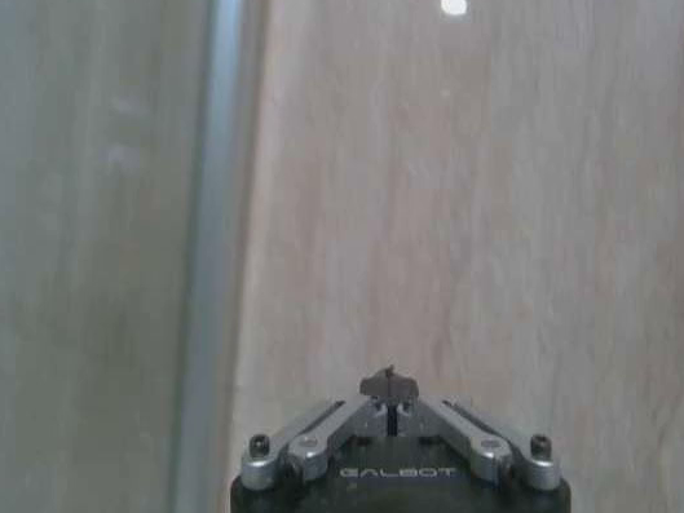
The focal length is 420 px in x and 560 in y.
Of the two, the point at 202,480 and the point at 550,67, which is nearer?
the point at 550,67

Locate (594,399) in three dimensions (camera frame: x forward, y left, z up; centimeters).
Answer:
(30.3, -19.1, -8.2)

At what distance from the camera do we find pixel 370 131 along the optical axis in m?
0.335

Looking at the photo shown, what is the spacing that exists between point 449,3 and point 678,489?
0.325 meters

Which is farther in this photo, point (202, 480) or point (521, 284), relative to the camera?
point (202, 480)

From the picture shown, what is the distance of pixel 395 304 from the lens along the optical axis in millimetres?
333

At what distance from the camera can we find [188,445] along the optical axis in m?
0.342

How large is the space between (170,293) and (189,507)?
133mm

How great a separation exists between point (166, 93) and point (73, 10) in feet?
0.237

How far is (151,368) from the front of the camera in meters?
0.316

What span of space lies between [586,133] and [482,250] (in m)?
0.100

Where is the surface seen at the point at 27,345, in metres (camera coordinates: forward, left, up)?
(0.318, 0.226, -0.048)

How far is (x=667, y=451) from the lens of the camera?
29.3cm

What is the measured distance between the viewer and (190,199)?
1.092 ft

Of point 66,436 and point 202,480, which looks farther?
point 202,480

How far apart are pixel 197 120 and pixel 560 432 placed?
33.1 cm

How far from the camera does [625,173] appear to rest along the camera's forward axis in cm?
29.5

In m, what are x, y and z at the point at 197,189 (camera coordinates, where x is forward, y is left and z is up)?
(0.334, 0.111, 0.039)

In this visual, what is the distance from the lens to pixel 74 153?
30.9 cm

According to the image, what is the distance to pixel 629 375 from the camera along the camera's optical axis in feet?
0.976

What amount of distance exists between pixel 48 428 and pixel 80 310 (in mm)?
69
